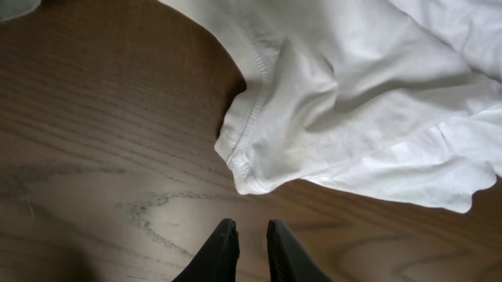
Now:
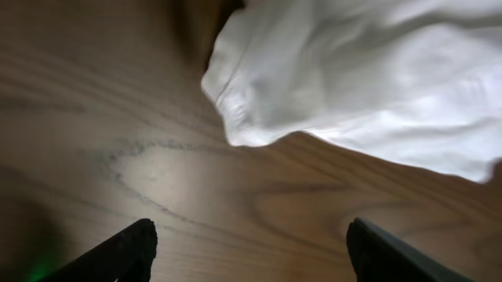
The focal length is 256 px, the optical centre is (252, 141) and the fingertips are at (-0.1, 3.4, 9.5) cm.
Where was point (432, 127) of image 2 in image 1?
[410, 167]
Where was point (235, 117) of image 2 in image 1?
[242, 172]
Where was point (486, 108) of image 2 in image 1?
[451, 149]
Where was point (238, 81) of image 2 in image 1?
[243, 145]
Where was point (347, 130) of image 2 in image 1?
[335, 175]
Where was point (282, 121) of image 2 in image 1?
[279, 173]
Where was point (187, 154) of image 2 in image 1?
[203, 202]
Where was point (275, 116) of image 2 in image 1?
[273, 169]
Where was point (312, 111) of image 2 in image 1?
[300, 165]
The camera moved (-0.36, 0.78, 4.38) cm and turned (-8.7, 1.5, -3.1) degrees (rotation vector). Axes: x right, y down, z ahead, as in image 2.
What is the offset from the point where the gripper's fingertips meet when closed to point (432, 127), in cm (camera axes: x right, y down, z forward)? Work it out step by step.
Same point in image 1: (410, 167)
Lens distortion: small
Without the rotation = (410, 167) rotated by (8.7, -1.5, 3.1) degrees = (399, 136)
Disparity in x = 399 - 432 = -33 px
Pixels from centre = 399 - 252 = 147 px
Depth = (focal length * move right - pixels from centre * move ahead) / disparity = (256 * (-0.36) - 147 * 4.38) / (-33) = (-92.16 - 643.86) / (-33) = -736.02 / (-33) = 22.3 cm
Right of the camera: about 15.9 cm
Down from the camera: about -1.3 cm
Offset = (right, down, depth) - fingertips = (15.9, -1.3, 22.3) - (-0.1, 3.4, 9.5) = (16.0, -4.7, 12.8) cm
Between the fingers? no
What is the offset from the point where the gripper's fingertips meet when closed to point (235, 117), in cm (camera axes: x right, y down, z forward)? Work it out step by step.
Same point in image 1: (242, 172)
Lens distortion: small
Without the rotation = (242, 172) rotated by (8.7, -1.5, 3.1) degrees = (235, 132)
Disparity in y = 132 - 117 = 15 px
Pixels from centre = 132 - 141 = -9 px
Depth = (focal length * move down - pixels from centre * move ahead) / disparity = (256 * 0.78 - (-9) * 4.38) / 15 = (199.68 - (-39.42)) / 15 = 239.1 / 15 = 15.9 cm
Right of the camera = (x - centre x) * depth / focal length = (235 - 252) * 15.9 / 256 = -1.1 cm
Down from the camera = (y - centre y) * depth / focal length = (117 - 141) * 15.9 / 256 = -1.5 cm
Offset = (right, down, depth) - fingertips = (-1.1, -1.5, 15.9) - (-0.1, 3.4, 9.5) = (-1.0, -4.9, 6.4) cm
Between the fingers? no
